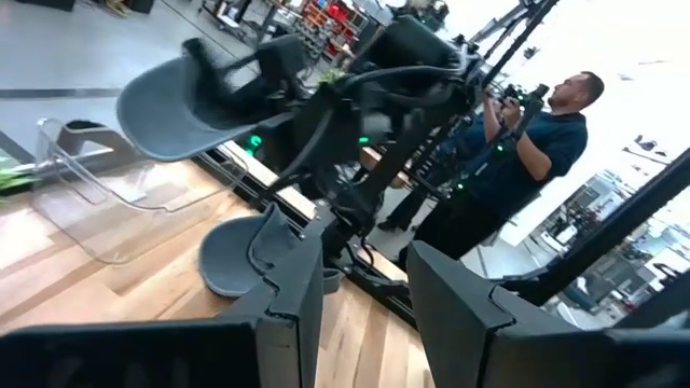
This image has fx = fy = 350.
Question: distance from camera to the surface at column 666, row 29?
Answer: 376 centimeters

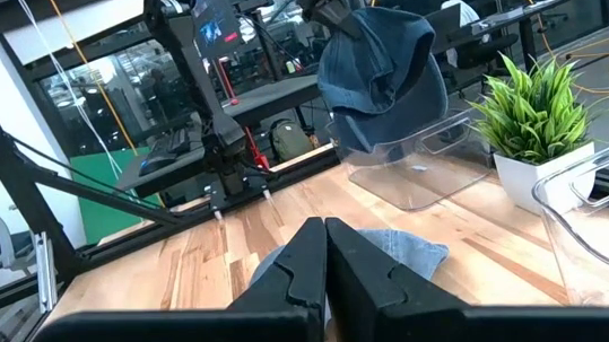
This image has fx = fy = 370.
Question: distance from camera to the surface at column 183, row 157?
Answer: 115 centimeters

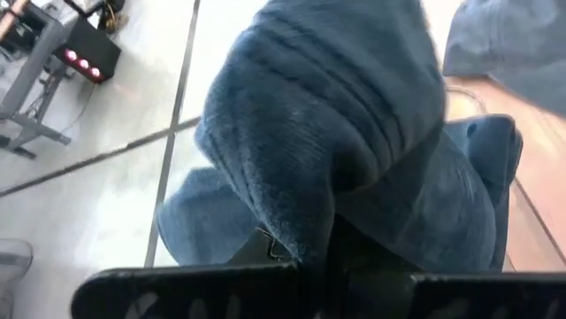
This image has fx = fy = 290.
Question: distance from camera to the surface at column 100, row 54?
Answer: 307 centimeters

